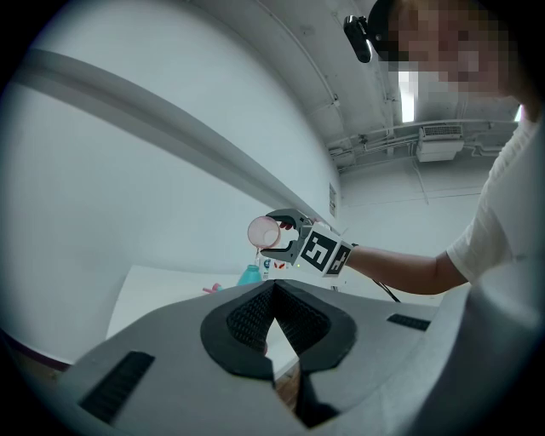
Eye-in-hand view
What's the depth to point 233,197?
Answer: The depth is 84.0 centimetres.
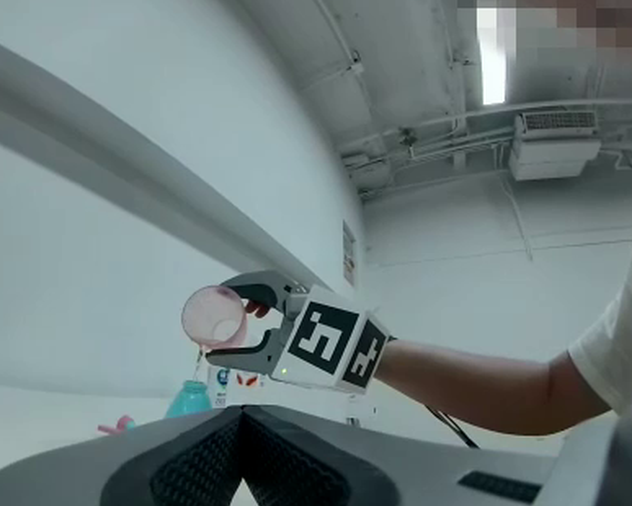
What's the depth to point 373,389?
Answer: The depth is 231.4 centimetres.
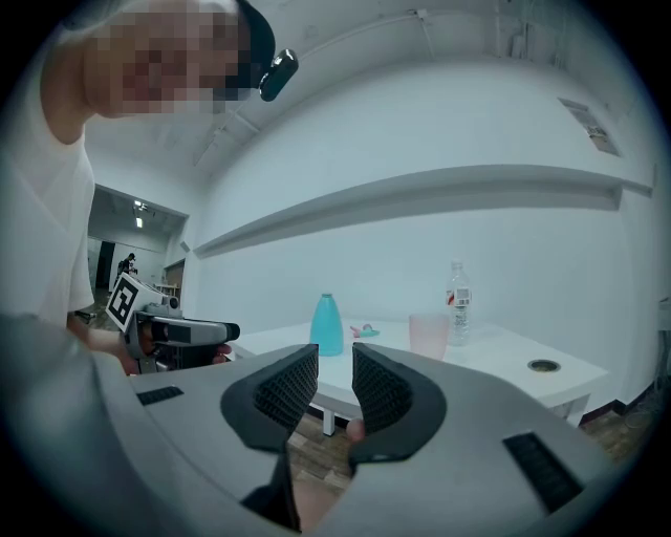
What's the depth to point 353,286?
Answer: The depth is 91.0 centimetres.
